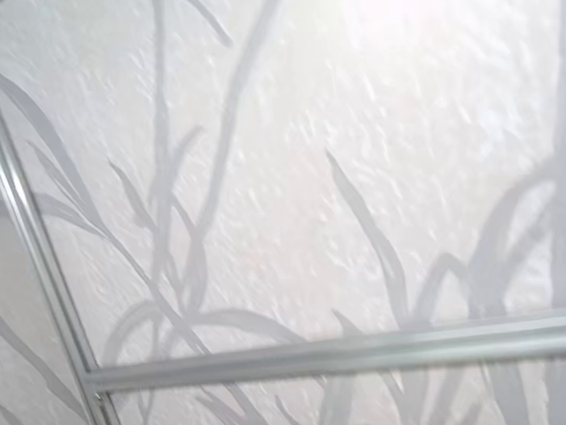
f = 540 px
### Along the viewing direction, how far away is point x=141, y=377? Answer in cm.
Roughly 83.8 centimetres

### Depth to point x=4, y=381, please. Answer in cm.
Roughly 83.1 centimetres

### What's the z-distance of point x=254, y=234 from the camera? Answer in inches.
Roughly 26.8 inches

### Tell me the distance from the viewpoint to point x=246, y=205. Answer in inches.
Roughly 26.7 inches

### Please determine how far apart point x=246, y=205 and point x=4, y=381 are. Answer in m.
Roughly 0.489 metres

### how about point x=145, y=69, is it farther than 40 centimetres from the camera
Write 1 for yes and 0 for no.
1

